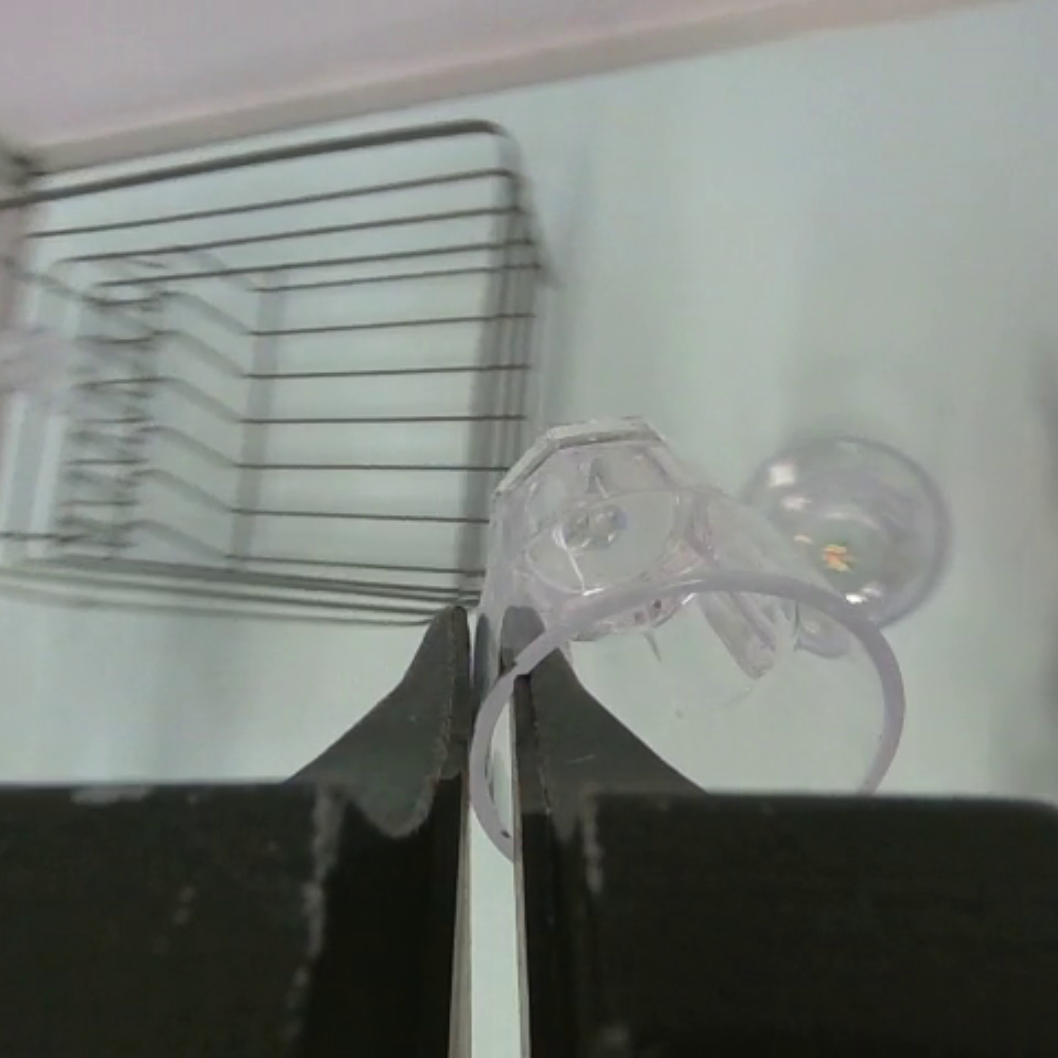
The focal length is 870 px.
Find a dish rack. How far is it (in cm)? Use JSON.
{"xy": [225, 384], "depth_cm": 60.0}
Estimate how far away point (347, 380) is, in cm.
56.0
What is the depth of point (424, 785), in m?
0.077
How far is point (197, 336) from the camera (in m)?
0.617
